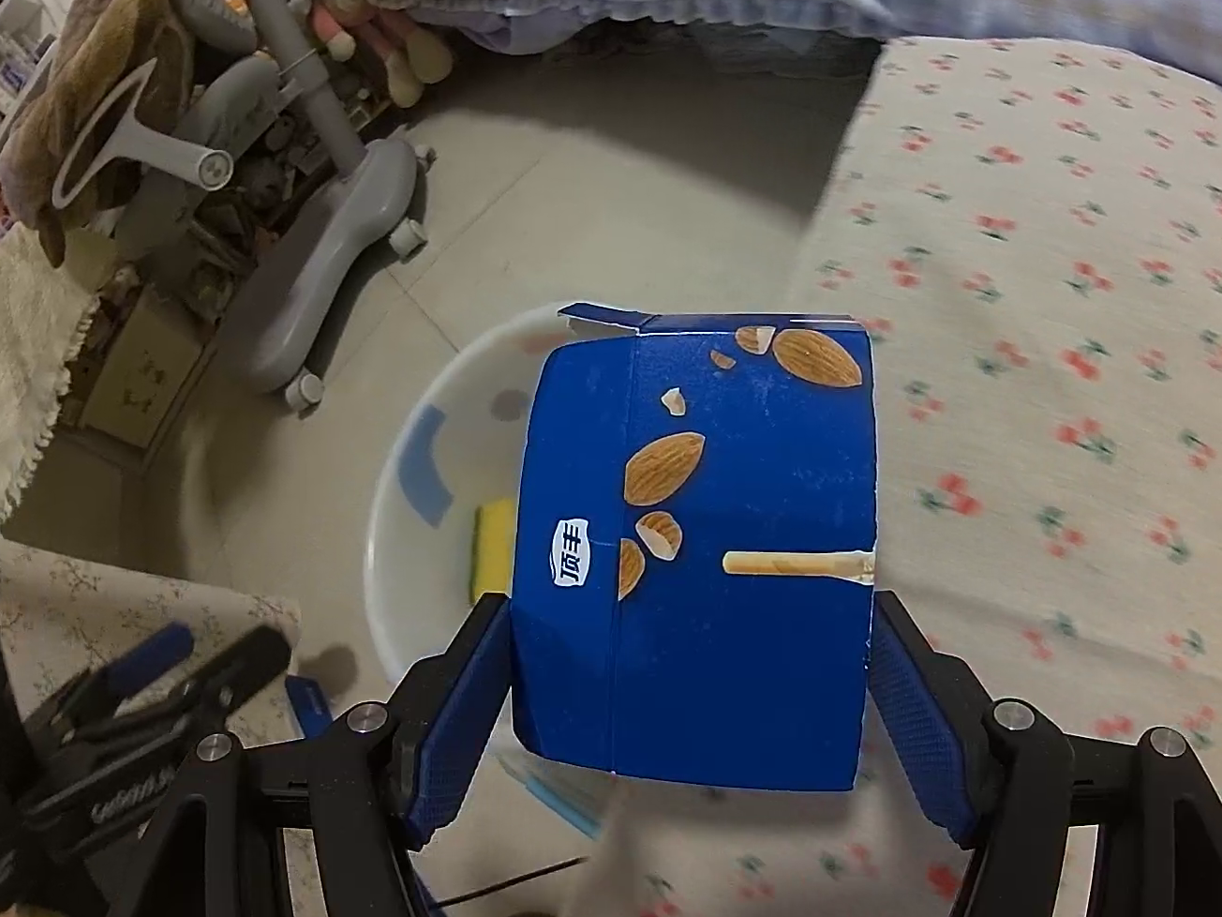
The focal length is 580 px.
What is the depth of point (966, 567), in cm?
14.7
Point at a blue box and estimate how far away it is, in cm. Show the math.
Location: (703, 455)
Edge pixels: (516, 539), (872, 556)
Apparent span = √((872 − 516)² + (556 − 539)²) = 356 px
True span ≈ 7.0 cm
Distance from the camera = focal length × true span / apparent span = 580 × 7.0 / 356 = 11.4 cm
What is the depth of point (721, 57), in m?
0.761
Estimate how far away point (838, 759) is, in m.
0.096
